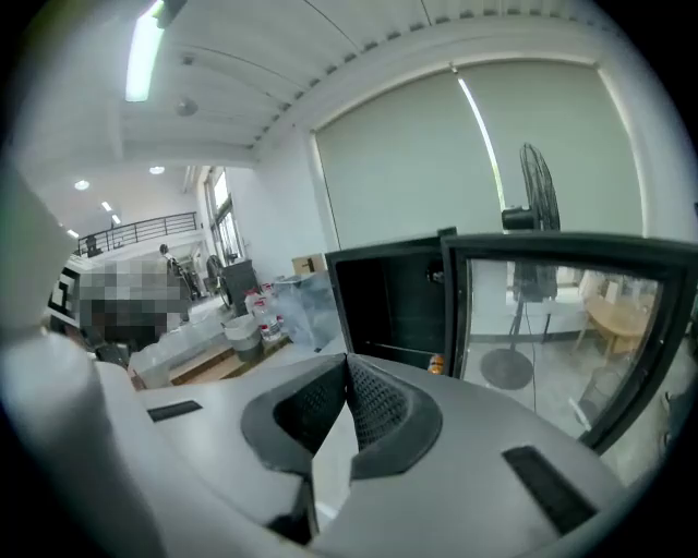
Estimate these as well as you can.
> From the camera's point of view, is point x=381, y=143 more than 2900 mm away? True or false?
False.
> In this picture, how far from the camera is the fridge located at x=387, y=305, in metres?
Estimated at 0.783 m.
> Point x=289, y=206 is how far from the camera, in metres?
Estimated at 2.015 m.
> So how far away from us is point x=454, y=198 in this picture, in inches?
I'd say 48.0 in.
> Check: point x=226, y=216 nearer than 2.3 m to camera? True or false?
False.
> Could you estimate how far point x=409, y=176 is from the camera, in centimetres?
About 135.8 cm from the camera.
